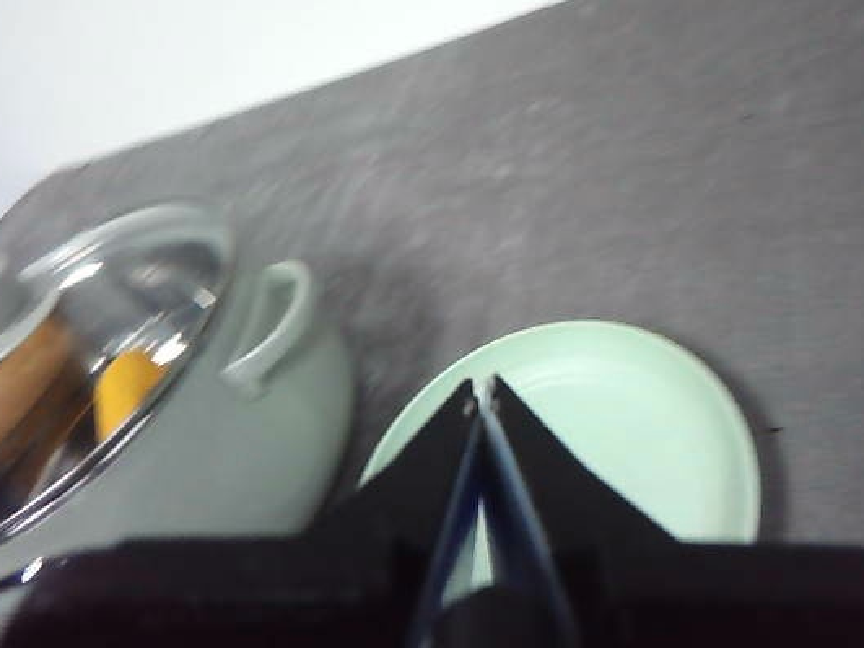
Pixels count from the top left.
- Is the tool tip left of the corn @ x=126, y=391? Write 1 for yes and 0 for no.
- 0
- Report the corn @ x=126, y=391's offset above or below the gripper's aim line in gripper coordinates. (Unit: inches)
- down 6.2 inches
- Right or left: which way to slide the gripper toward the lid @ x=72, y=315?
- left
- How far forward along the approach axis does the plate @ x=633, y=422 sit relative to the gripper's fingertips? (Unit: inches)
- ~7.8 inches
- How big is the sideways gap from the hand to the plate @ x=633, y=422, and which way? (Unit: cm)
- right 7.6 centimetres
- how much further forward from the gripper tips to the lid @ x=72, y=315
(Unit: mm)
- ~311 millimetres
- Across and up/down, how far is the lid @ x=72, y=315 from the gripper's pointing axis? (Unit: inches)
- left 10.3 inches, then down 5.3 inches
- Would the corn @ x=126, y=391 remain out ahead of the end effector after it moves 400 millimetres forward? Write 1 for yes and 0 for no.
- 0
